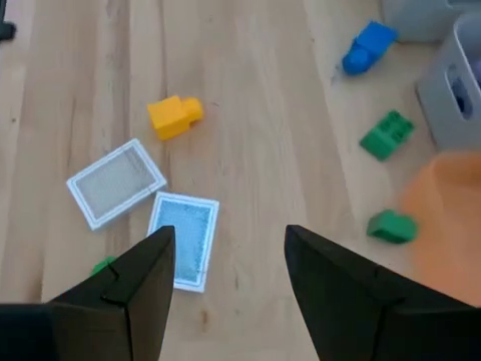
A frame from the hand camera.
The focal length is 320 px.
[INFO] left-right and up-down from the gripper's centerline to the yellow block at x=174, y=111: 3.6 centimeters left; 0.4 centimeters up
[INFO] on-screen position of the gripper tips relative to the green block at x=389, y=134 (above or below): below
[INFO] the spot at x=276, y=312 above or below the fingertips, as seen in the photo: below
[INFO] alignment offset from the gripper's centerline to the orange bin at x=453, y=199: 25.3 centimeters right; 7.6 centimeters down
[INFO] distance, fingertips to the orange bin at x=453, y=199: 33.7 centimeters
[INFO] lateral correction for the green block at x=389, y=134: 19.2 centimeters right
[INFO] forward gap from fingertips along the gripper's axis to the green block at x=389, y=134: 24.1 centimeters
